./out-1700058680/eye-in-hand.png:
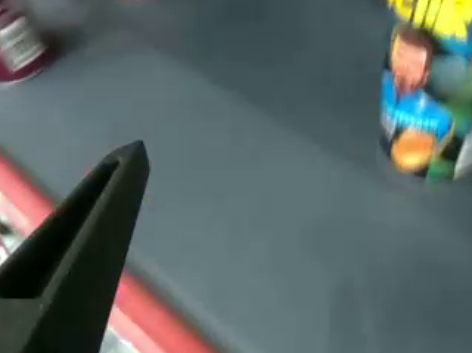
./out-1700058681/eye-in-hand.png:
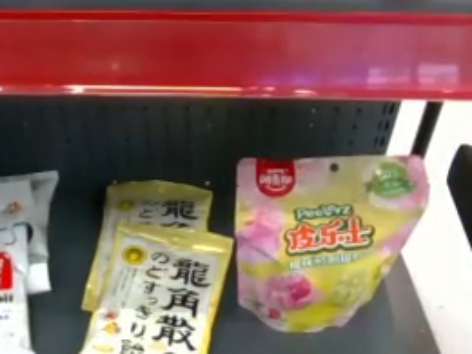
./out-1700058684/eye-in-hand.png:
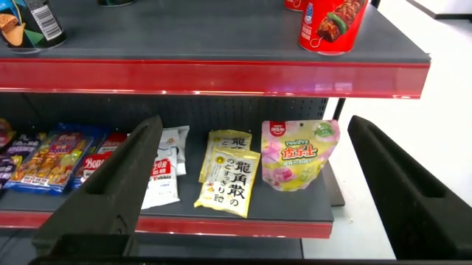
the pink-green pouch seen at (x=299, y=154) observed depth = 55.7 cm
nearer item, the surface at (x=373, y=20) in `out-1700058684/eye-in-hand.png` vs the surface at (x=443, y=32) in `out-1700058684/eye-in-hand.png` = The surface at (x=373, y=20) in `out-1700058684/eye-in-hand.png`
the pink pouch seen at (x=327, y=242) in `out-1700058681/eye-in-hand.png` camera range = 56.8 cm
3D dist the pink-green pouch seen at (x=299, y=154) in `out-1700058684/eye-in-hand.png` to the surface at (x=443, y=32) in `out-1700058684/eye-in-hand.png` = 284.5 cm
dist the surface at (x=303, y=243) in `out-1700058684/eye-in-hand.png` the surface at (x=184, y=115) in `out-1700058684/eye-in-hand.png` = 76.8 cm
